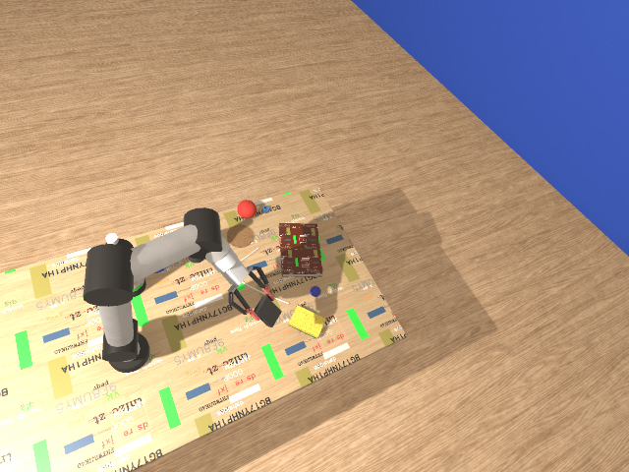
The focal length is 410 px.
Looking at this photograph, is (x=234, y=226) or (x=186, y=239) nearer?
(x=186, y=239)

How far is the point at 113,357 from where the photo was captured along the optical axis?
112.1 centimetres

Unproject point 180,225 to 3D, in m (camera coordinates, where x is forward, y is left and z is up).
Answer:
(1.535, 0.503, 0.039)

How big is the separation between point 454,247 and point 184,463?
2034 mm

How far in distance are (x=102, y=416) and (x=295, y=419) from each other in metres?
1.072

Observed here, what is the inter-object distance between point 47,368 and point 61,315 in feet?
0.538

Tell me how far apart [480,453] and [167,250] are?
2001 mm

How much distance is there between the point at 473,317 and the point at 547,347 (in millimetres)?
489

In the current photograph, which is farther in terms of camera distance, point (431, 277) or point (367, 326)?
point (431, 277)

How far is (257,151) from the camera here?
9.496ft

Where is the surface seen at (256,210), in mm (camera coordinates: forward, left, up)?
(1585, 227, 97)

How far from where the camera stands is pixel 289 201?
169.1 centimetres

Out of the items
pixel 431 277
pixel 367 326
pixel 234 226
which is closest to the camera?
pixel 367 326

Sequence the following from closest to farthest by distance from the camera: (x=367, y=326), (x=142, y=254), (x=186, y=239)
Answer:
(x=142, y=254) < (x=186, y=239) < (x=367, y=326)

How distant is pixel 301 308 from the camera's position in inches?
56.05

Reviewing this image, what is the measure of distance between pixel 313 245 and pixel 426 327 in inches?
46.92

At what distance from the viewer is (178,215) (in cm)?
250.2

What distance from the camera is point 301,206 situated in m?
1.689

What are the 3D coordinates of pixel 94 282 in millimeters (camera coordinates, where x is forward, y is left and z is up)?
(780, 419, -89)

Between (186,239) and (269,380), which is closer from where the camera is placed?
(186,239)

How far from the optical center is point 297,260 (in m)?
1.526

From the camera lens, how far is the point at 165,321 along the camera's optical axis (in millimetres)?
1340

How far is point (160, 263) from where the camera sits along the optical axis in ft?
2.934
